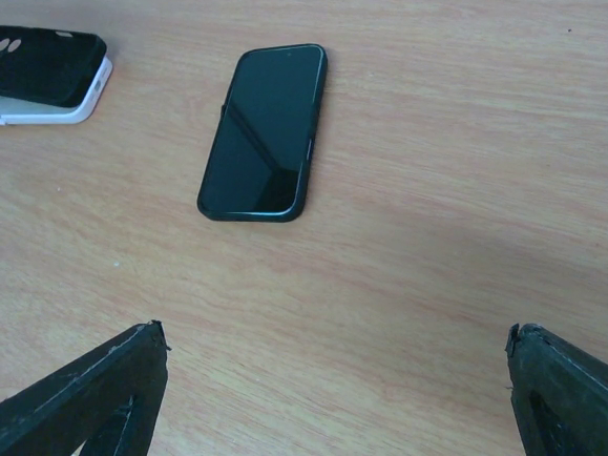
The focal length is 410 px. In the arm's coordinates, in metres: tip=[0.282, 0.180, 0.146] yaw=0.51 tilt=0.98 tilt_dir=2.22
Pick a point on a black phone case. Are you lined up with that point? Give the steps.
Black phone case: at (53, 67)
Where the gripper would land, going straight down: (391, 395)
Error right in the picture ≈ -0.294 m
Error up in the picture ≈ 0.280 m
Picture right, in the arm's axes = (cos(yaw), sin(yaw)) = (cos(0.51), sin(0.51)) = (0.873, 0.488)
Picture up, in the arm's axes = (-sin(yaw), cos(yaw)) = (-0.488, 0.873)
Move = error right × picture right + error up × picture up = -0.294 × (0.873, 0.488) + 0.280 × (-0.488, 0.873) = (-0.393, 0.101) m
Goal = tip + move = (0.282, 0.180) + (-0.393, 0.101) = (-0.111, 0.281) m
Distance to move = √((-0.393)² + 0.101²) = 0.406 m
Lined up (within 0.02 m)? 0.406 ≥ 0.02, so no
